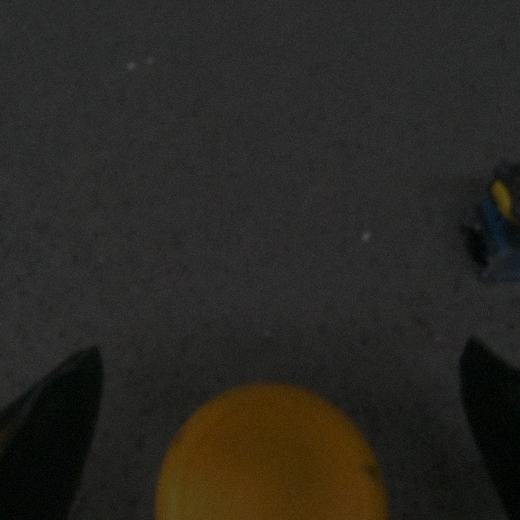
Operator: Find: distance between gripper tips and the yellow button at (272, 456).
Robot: 1.2 inches
